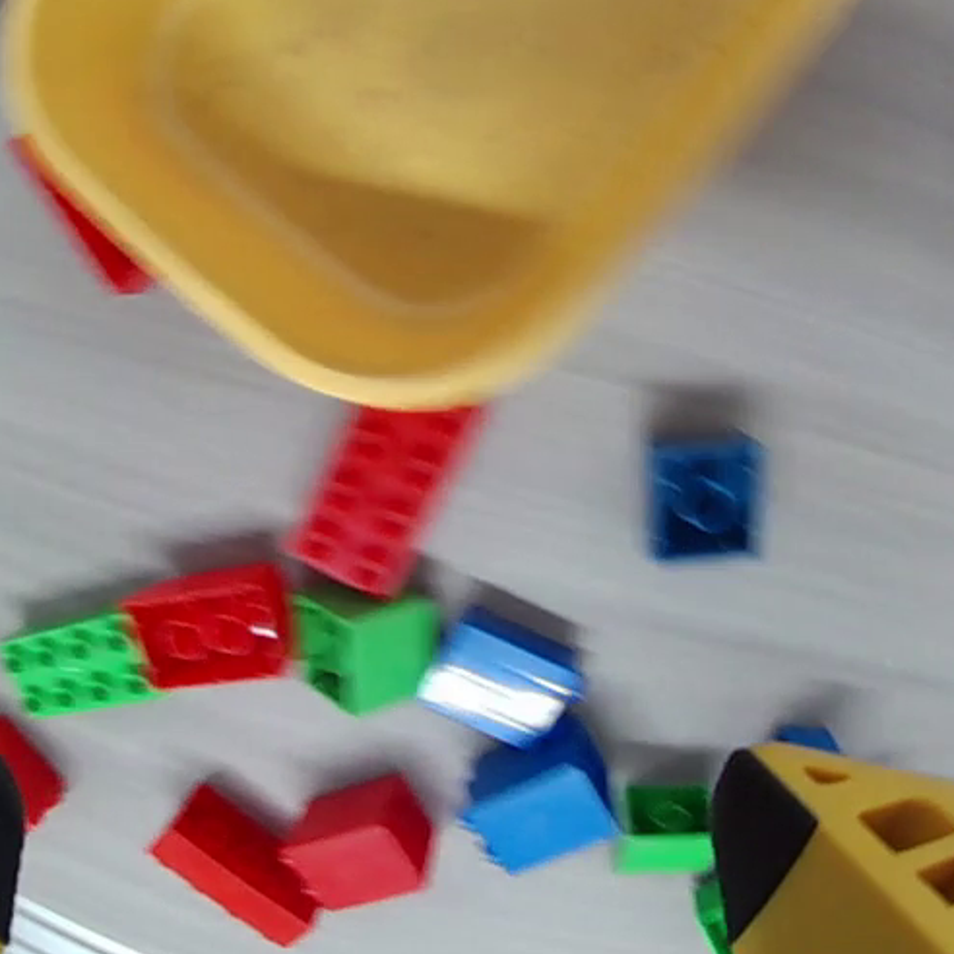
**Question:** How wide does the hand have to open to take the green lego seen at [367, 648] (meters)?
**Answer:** ~0.041 meters.

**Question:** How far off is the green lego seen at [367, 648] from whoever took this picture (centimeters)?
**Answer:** ~22.3 centimeters.

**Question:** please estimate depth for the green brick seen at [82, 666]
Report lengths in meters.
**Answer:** ~0.254 meters.

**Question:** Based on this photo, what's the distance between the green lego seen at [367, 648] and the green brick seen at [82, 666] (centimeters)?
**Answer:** ~10.4 centimeters.

